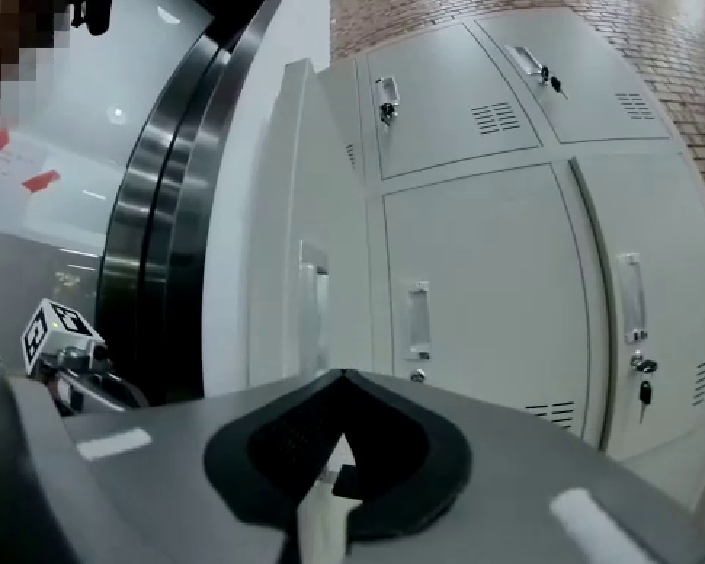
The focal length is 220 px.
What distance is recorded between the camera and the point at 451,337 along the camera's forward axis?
10.91 inches

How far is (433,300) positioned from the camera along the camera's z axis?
11.57 inches

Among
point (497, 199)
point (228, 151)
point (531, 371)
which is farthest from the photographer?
point (228, 151)

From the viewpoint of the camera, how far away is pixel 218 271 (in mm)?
432

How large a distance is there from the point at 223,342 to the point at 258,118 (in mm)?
641

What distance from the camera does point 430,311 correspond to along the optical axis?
0.294 meters

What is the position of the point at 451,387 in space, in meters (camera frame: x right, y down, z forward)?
(0.131, 0.142, 0.267)

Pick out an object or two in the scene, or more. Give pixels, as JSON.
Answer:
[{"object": "door", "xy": [301, 266]}]

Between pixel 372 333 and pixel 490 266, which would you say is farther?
pixel 372 333

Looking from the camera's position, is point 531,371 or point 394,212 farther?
point 394,212

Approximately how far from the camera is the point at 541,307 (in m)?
0.228

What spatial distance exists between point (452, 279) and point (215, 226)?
476mm

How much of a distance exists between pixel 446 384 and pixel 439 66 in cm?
59.6

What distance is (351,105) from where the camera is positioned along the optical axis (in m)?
0.410

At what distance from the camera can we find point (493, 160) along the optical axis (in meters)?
0.270

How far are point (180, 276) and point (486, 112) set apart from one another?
2.042 ft

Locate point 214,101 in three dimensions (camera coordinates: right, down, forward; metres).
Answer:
(-0.354, -0.453, 0.395)

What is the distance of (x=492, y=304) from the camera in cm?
25.8
